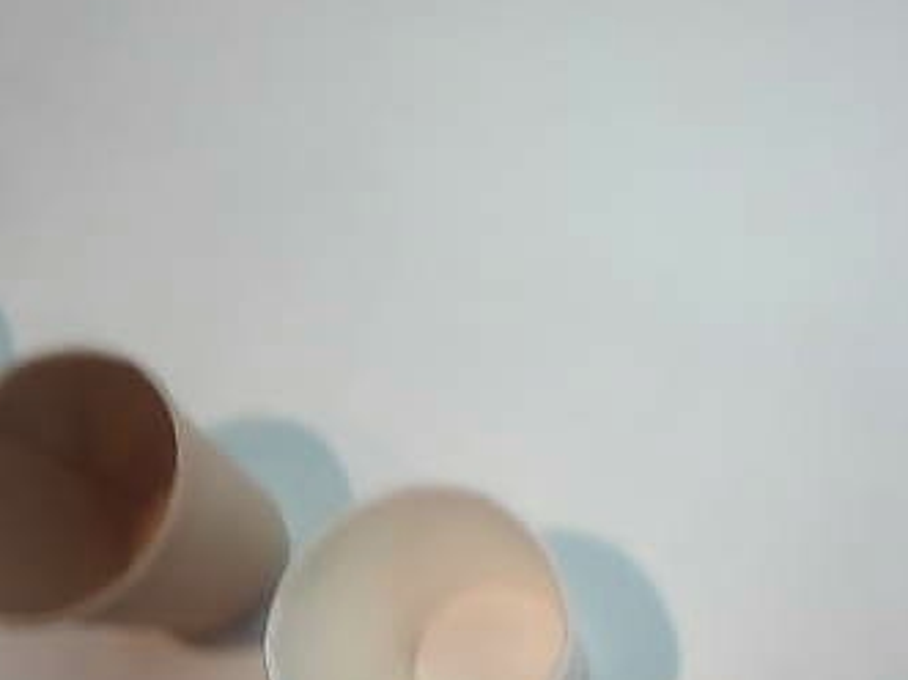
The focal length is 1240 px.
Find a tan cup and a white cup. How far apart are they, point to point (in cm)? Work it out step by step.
Tan cup: at (86, 500), depth ~ 38.3 cm
White cup: at (426, 670), depth ~ 37.5 cm
Difference across the image ~ 11.6 cm
Depth difference = 38.3 - 37.5 = 0.8 cm
Straight-line distance = sqrt(difference across the image**2 + depth difference**2) = sqrt(11.6**2 + 0.8**2) = 11.6 cm
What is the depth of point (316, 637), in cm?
32.7
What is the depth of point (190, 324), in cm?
43.8
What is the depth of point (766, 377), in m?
0.375
